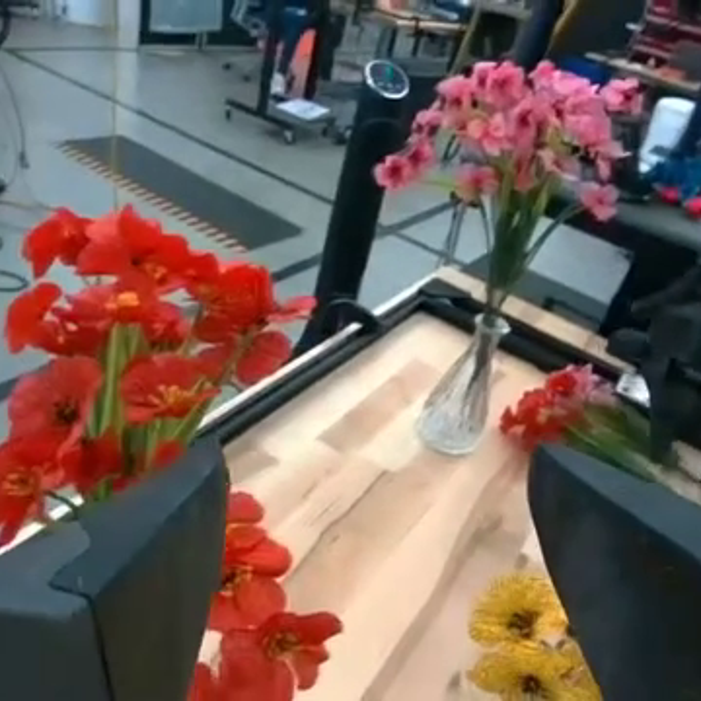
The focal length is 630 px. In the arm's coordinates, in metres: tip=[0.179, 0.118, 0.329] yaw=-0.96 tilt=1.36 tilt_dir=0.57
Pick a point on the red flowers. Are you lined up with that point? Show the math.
Red flowers: pixel (127, 370)
Where the gripper would land if lowered vertically: below the picture
Error right in the picture: about -0.070 m
Error up in the picture: about 0.101 m
Picture right, in the arm's axes = (cos(yaw), sin(yaw)) = (cos(-0.96), sin(-0.96)) = (0.574, -0.819)
Picture up, in the arm's axes = (-sin(yaw), cos(yaw)) = (0.819, 0.574)
Move = error right * picture right + error up * picture up = -0.070 * (0.574, -0.819) + 0.101 * (0.819, 0.574) = (0.043, 0.115) m
New position = tip + move = (0.179, 0.118) + (0.043, 0.115) = (0.222, 0.233) m
Distance to move = sqrt(0.043^2 + 0.115^2) = 0.123 m
Lined up (within 0.02 m)? 0.123 >= 0.02, so no
